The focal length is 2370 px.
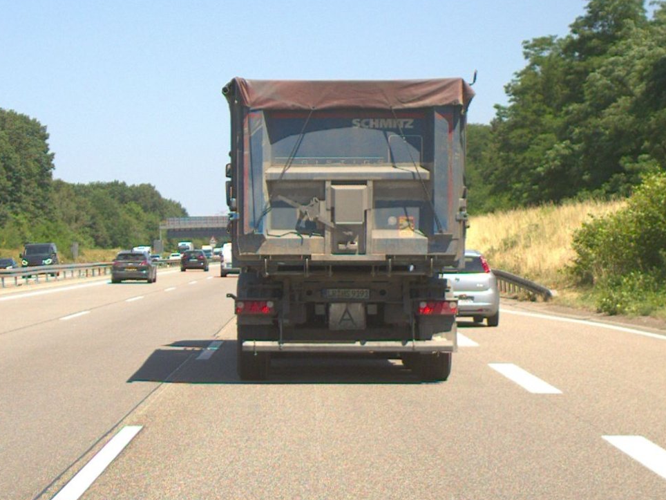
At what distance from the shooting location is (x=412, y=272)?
2715 cm

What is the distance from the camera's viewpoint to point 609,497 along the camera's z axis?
1474cm

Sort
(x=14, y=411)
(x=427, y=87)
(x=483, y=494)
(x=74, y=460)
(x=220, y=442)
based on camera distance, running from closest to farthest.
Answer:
(x=483, y=494) < (x=74, y=460) < (x=220, y=442) < (x=14, y=411) < (x=427, y=87)

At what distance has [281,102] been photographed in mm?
24431

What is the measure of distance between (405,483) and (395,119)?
9528 millimetres

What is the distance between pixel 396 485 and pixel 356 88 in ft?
32.1

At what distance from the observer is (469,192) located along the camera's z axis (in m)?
24.5

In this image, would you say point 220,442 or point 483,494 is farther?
point 220,442

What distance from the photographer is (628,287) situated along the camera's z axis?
59.1 meters

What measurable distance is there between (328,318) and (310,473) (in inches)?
387

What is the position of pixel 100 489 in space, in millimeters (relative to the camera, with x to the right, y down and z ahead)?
(-1468, 1505, 14899)

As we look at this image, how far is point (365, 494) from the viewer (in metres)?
14.7

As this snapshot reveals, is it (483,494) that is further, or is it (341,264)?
(341,264)

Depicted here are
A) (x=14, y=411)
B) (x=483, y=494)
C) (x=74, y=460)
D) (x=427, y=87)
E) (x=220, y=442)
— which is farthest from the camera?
(x=427, y=87)

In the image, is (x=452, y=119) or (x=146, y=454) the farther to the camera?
(x=452, y=119)

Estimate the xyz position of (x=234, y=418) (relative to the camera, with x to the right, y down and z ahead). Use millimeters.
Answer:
(-876, 1487, 21101)

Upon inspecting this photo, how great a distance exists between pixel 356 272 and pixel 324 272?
15.1 inches

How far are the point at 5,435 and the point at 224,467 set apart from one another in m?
3.25

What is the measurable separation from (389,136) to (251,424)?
17.4ft

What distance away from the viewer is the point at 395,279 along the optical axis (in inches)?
993

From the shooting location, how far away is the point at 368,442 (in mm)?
18532

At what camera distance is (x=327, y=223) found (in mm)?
24607

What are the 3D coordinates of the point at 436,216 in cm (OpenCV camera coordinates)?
(107, -34, 2462)
